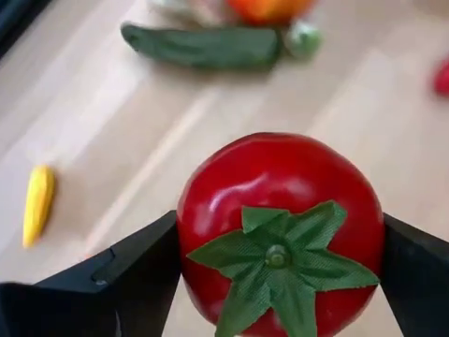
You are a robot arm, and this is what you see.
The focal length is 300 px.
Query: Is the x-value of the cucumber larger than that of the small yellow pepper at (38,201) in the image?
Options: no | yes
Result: yes
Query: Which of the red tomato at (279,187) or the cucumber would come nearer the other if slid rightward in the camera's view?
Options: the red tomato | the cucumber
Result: the cucumber
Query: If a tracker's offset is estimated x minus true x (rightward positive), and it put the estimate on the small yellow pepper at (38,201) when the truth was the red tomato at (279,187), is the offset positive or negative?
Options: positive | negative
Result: negative
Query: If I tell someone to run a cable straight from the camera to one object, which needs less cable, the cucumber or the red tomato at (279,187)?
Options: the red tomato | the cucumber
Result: the red tomato
